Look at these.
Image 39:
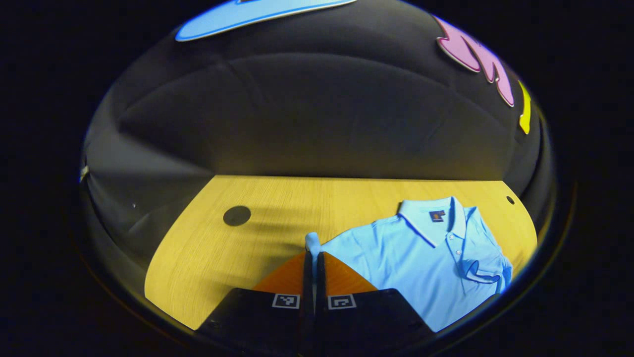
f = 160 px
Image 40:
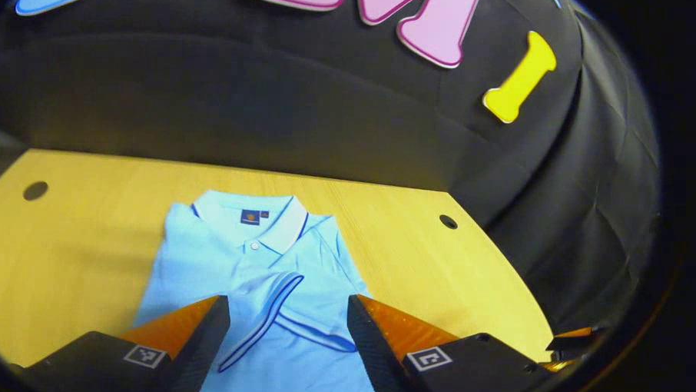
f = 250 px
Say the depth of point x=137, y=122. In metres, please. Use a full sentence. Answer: The camera is separated from point x=137, y=122 by 0.257 meters.
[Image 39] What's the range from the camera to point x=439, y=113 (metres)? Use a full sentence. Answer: Measured from the camera, point x=439, y=113 is 0.176 meters away.
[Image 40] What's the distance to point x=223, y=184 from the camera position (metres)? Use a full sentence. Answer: The depth at point x=223, y=184 is 0.366 meters.
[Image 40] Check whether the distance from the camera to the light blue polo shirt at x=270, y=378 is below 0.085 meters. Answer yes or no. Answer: no
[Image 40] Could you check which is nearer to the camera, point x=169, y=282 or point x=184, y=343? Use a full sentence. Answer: Looking at point x=169, y=282 and point x=184, y=343, the camera sits closer to point x=184, y=343.
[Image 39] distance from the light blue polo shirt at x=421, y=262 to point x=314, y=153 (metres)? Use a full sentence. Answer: Going straight from the light blue polo shirt at x=421, y=262 to point x=314, y=153 covers 0.269 meters.
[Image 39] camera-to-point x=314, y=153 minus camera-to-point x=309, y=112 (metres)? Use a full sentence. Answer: The additional distance from the camera to point x=314, y=153, beyond point x=309, y=112, is 0.074 meters.
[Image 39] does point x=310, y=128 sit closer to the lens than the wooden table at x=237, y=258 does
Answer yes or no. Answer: no
